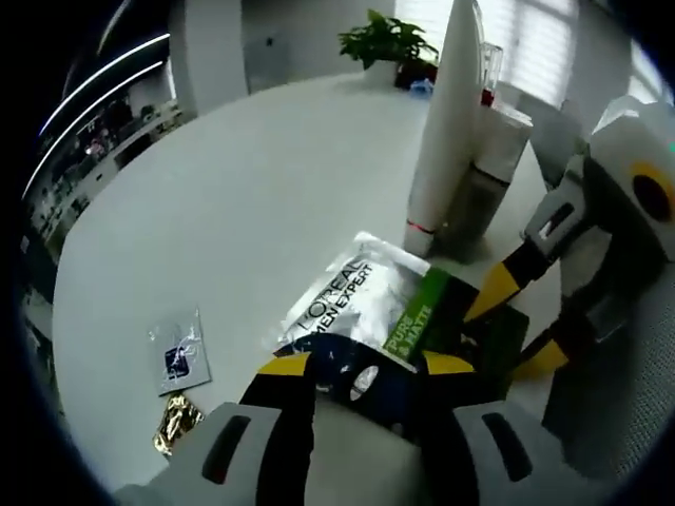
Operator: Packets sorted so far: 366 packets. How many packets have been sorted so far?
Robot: A total of 366 packets have been sorted so far.
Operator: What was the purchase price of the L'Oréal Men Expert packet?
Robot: Cannot be determined from the photo.
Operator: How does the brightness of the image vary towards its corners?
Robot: The corners of the image are dark, almost black, in contrast to the brighter central area.
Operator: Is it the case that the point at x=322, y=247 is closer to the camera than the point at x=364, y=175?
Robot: yes
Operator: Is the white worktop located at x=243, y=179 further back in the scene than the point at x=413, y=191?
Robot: yes
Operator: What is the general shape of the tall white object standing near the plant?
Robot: It is long and slender, narrowing towards the top.
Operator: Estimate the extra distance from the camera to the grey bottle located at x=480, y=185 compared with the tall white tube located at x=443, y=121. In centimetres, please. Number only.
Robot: 2.8
